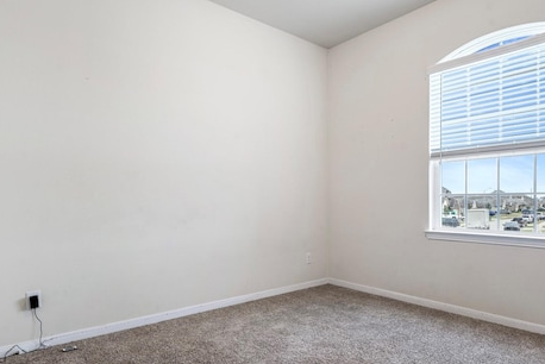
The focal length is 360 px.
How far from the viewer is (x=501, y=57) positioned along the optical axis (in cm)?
288

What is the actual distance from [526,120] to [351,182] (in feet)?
5.95

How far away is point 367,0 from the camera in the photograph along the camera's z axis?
10.8 feet

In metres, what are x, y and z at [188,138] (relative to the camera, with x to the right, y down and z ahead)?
(-0.75, -0.39, 3.28)

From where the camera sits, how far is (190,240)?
327 centimetres

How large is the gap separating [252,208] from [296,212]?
62cm

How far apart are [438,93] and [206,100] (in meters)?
2.19

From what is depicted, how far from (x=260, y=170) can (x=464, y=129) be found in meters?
2.00

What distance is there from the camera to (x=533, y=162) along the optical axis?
2707 mm

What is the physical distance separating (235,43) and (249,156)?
1.13m

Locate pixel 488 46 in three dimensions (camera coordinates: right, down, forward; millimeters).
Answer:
(1879, -1173, 3002)

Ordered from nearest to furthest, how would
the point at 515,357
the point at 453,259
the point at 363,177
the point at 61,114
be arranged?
the point at 515,357 < the point at 61,114 < the point at 453,259 < the point at 363,177

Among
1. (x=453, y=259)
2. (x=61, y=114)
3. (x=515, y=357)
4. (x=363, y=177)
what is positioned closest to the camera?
(x=515, y=357)

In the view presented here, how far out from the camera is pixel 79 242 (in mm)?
2714

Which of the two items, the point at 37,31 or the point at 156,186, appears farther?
the point at 156,186

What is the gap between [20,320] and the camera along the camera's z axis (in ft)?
8.19

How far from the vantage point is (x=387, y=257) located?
12.1 feet

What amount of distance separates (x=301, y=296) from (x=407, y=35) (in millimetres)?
2878

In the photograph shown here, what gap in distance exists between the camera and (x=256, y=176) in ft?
12.3

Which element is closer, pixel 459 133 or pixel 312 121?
pixel 459 133

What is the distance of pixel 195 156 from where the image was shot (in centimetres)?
332

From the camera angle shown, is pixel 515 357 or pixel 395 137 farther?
pixel 395 137

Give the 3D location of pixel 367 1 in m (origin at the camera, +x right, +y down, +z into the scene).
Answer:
(0.90, -1.70, 3.31)
